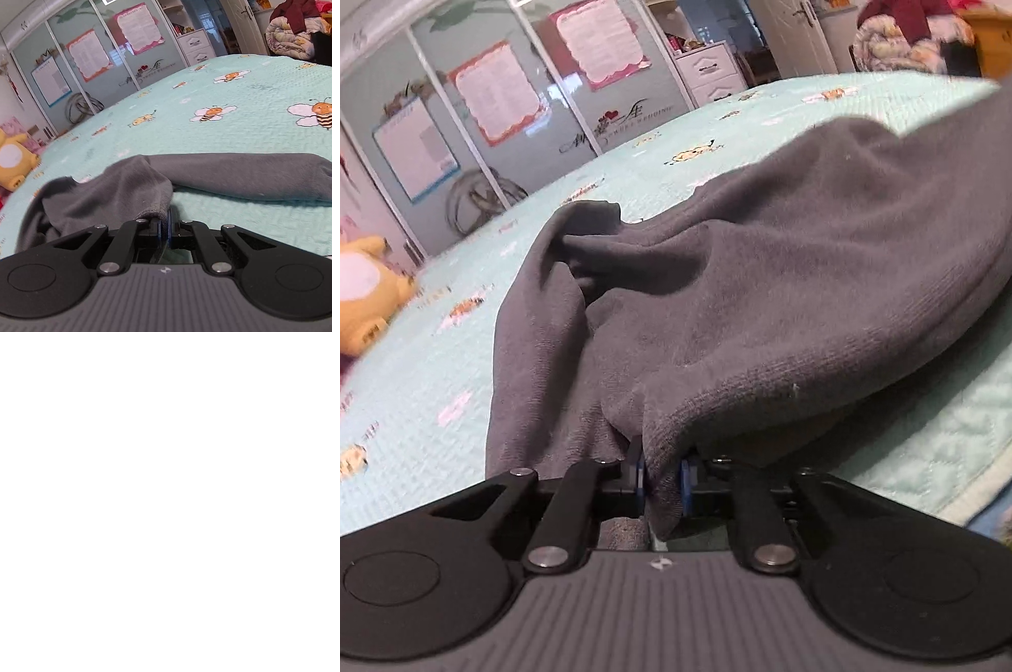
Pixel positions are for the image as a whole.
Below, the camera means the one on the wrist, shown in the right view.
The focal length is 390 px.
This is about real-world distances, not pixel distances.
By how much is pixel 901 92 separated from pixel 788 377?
0.967m

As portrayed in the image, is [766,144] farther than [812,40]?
No

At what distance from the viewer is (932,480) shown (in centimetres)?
13.5

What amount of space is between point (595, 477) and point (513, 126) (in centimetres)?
255.2

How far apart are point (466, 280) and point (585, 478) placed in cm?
89.6

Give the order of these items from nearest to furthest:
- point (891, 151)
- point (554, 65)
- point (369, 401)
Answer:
1. point (891, 151)
2. point (369, 401)
3. point (554, 65)

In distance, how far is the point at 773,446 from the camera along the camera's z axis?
146 millimetres

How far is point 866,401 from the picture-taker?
0.576 feet

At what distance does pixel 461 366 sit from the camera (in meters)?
0.447

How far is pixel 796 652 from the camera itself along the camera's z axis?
0.128 ft

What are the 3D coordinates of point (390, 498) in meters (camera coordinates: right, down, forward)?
(-0.294, 0.165, 0.289)

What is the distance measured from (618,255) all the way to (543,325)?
0.309 feet

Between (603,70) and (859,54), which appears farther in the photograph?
(603,70)

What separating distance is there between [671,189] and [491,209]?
206.2 cm

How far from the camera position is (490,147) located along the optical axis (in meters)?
2.025

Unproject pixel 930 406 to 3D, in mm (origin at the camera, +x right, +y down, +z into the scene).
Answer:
(129, 34, 161)

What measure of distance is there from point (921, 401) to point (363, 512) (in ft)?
1.686

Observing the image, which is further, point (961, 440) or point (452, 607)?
point (961, 440)

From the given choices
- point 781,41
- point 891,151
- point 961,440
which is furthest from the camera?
point 781,41

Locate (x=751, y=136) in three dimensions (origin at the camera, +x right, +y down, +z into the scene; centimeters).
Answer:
(16.6, -43.5, 74.8)

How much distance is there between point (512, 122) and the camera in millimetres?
1998

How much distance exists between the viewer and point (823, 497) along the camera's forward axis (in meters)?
0.081

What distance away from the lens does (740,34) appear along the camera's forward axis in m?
3.693
